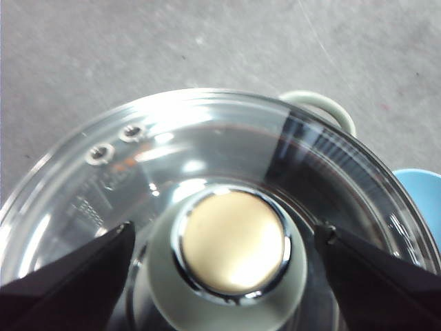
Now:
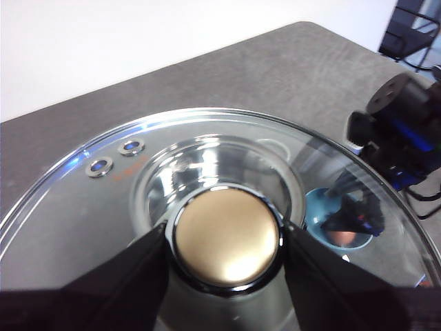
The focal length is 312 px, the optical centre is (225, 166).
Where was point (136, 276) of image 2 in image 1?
on the gripper
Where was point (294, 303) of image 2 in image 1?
on the gripper
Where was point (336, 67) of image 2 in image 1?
out of view
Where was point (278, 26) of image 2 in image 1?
out of view
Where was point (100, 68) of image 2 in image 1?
out of view
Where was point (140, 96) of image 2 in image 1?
[33, 13]
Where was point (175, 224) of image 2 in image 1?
moved
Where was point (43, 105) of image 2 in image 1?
out of view
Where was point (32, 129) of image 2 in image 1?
out of view
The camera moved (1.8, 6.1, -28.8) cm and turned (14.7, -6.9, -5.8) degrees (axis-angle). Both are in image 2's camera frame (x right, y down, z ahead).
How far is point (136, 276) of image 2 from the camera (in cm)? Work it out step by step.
In image 1: it moves with the camera, so can't triangulate
Depth ≈ 8.9 cm
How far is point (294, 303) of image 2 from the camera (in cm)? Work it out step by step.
In image 1: it moves with the camera, so can't triangulate
Depth ≈ 10.9 cm
